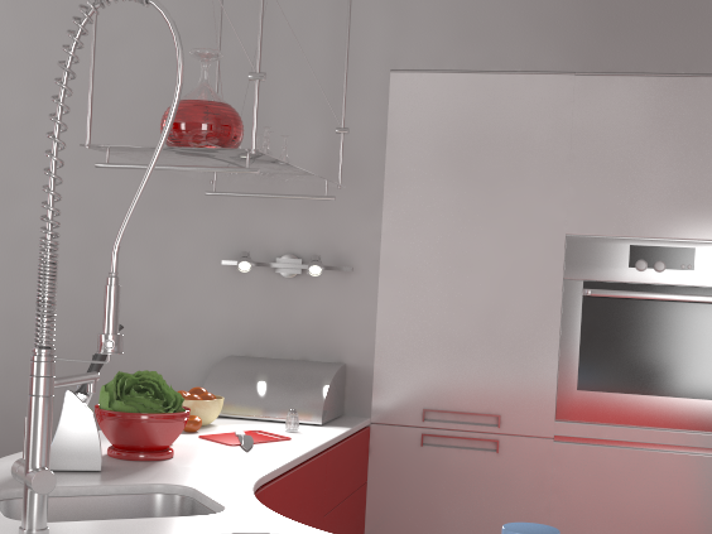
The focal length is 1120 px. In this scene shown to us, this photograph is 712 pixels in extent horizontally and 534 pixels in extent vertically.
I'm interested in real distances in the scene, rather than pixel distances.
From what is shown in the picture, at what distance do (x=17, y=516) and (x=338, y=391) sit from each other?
60.7 inches

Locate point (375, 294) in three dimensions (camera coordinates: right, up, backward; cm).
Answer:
(6, -9, -371)

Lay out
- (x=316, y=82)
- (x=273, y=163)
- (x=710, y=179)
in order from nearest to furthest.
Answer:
(x=273, y=163)
(x=710, y=179)
(x=316, y=82)

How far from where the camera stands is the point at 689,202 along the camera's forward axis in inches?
138

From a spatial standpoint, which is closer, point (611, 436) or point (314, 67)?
point (611, 436)

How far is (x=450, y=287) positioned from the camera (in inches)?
144

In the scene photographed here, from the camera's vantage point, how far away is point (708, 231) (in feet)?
11.5

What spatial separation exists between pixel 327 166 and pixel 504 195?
1.96 feet

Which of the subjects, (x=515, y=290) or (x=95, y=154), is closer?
(x=515, y=290)

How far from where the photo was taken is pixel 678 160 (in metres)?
3.52

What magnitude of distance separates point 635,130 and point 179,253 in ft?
5.14

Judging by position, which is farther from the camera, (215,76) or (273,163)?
(215,76)

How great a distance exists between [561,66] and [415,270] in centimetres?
80

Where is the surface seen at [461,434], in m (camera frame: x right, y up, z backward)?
(0.34, -0.55, -3.64)

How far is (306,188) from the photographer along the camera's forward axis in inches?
148

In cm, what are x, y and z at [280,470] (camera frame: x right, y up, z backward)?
(-18, -48, -265)

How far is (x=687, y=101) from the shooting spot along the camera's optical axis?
3.51m

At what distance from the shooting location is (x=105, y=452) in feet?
8.90

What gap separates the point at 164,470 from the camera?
2516mm

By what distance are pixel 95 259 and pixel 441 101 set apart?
4.34ft

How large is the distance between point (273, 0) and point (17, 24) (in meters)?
0.95

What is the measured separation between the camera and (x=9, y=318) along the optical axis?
13.1 feet

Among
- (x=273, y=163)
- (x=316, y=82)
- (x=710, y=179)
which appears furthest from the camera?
(x=316, y=82)
